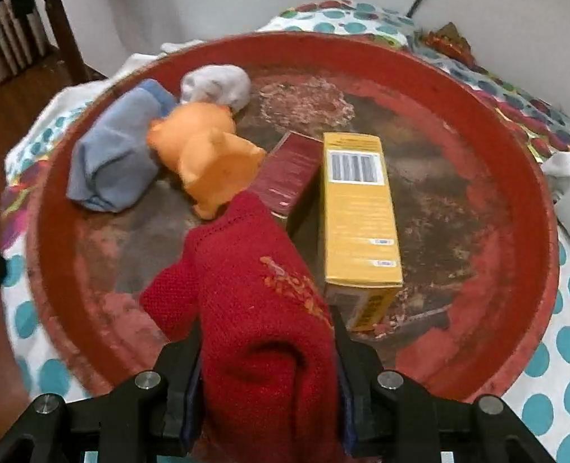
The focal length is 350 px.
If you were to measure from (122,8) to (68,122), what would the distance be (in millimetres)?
678

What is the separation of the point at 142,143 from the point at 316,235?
0.122 m

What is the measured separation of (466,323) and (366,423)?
0.126 metres

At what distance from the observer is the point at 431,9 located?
341 mm

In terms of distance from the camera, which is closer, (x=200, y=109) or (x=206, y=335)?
(x=206, y=335)

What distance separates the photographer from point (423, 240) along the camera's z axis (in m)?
0.196

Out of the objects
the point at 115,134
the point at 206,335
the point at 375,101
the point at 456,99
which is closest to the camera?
the point at 206,335

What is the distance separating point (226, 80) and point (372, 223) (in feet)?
0.533

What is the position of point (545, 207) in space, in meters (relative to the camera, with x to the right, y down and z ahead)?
(0.156, -0.013, 0.164)

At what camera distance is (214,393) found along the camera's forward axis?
78 millimetres

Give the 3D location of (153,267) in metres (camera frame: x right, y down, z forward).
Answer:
(-0.074, 0.020, 0.185)

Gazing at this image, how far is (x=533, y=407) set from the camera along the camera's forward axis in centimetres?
13.3

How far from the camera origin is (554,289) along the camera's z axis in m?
0.133

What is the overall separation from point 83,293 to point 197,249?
10.2cm

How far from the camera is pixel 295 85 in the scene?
0.957 feet

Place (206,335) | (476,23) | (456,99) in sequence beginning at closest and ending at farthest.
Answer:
1. (206,335)
2. (456,99)
3. (476,23)

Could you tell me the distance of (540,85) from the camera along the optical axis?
300mm

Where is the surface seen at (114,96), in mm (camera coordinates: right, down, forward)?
(-132, -106, 232)

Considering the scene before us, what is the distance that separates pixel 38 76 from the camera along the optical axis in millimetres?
1677

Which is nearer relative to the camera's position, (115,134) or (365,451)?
(365,451)

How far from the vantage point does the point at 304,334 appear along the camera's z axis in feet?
0.268

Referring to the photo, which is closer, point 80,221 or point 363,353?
point 363,353
